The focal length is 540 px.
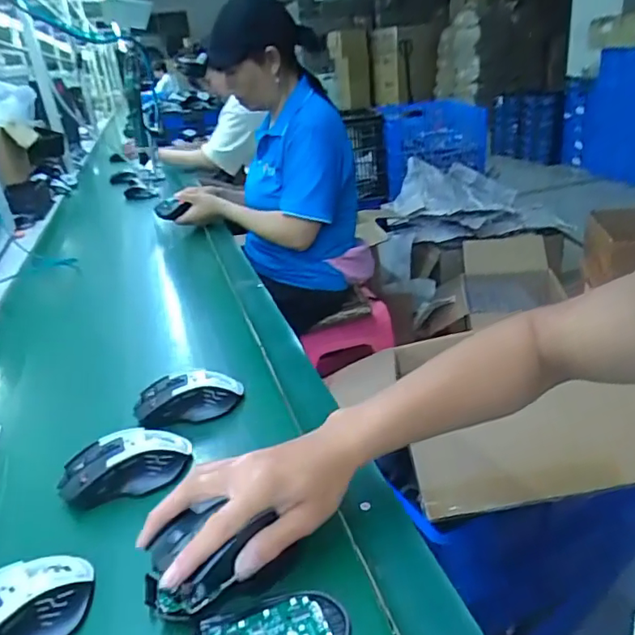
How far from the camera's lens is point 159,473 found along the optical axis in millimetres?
498

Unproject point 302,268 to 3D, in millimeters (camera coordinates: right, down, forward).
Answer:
(-35, -115, 1269)

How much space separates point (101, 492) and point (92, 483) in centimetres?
1.4

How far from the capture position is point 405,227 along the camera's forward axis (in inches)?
84.61

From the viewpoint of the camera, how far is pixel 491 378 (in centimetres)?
45.3

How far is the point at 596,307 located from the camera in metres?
0.411

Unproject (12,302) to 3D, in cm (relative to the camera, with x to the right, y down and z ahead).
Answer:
(-69.1, -3.4, 122.6)

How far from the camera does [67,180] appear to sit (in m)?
2.005

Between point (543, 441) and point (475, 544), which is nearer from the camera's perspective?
point (543, 441)

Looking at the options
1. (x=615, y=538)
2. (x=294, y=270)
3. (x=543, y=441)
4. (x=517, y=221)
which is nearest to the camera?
(x=543, y=441)

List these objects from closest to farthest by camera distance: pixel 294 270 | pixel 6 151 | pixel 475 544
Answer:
1. pixel 475 544
2. pixel 294 270
3. pixel 6 151

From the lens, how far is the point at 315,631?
1.149 feet

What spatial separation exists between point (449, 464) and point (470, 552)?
0.545 ft

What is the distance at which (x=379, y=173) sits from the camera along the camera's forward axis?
264.6 cm

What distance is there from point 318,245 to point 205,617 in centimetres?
94.3

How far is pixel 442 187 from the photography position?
2271mm

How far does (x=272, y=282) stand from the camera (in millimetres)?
1309

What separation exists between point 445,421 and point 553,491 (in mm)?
358

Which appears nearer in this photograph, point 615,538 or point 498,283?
point 615,538

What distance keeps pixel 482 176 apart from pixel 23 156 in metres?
1.826

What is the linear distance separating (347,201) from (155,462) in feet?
2.818

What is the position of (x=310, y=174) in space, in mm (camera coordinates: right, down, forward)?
(-14, -299, 1131)

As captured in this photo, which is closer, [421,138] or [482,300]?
[482,300]
